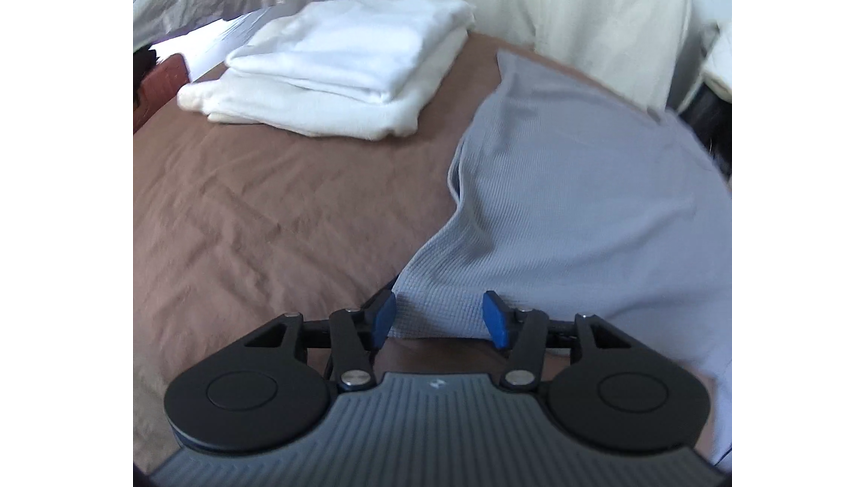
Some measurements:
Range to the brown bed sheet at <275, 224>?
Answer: 0.176 meters.
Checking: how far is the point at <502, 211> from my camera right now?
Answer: 0.215 meters.
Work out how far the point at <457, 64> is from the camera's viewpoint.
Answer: 0.332 meters.
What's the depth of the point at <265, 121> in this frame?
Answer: 0.222 meters.
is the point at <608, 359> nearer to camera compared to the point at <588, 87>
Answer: Yes.
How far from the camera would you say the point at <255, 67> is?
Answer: 0.221 meters.
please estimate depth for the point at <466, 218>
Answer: 0.192 meters.
